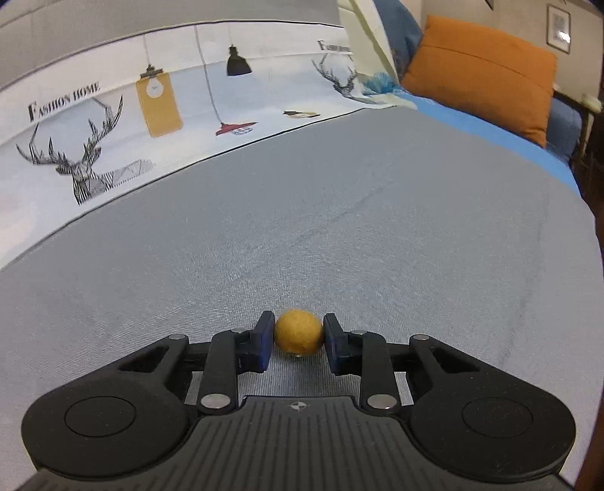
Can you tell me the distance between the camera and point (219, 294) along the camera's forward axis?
0.619 feet

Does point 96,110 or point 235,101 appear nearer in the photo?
point 96,110

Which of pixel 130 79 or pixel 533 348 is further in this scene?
pixel 130 79

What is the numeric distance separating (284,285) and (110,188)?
284mm

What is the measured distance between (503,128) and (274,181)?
80.2 cm

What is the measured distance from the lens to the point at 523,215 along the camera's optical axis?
265 millimetres

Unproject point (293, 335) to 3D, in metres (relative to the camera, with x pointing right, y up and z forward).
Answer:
(-0.004, -0.038, 0.128)

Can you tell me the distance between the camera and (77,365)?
0.137 meters

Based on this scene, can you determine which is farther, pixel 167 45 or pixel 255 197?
pixel 167 45

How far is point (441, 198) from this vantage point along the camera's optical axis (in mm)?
285

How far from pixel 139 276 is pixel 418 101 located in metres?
0.836

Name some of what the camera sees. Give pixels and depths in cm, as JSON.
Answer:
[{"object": "printed white cloth", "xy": [113, 125], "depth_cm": 33.9}, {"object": "small yellow fruit", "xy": [298, 329], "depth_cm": 12.8}, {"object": "orange cushion", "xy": [479, 72], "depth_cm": 62.0}]

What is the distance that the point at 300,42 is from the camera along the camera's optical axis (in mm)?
514

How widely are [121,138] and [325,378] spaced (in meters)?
0.437

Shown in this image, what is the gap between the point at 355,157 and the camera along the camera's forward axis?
354 mm

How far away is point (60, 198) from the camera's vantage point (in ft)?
0.930

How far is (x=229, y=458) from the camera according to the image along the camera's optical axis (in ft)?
0.131

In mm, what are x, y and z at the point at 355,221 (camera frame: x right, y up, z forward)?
(49, 28, 250)
